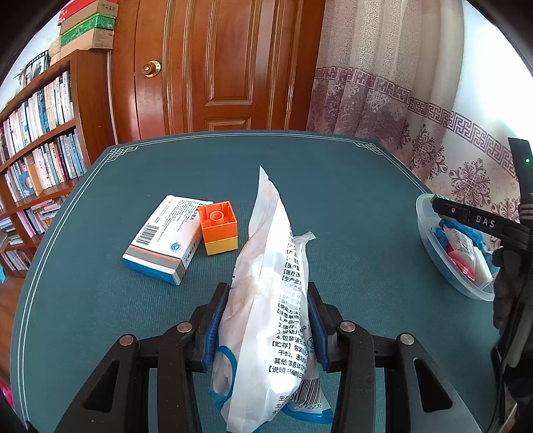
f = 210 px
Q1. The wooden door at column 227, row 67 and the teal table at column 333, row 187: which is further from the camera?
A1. wooden door

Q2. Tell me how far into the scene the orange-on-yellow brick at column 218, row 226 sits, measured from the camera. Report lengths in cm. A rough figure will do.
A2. 17

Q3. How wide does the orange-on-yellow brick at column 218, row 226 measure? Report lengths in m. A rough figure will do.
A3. 0.03

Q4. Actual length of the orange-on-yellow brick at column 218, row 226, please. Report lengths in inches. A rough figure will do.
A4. 2

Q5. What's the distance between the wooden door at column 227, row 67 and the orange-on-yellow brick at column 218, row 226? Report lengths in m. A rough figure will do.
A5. 0.76

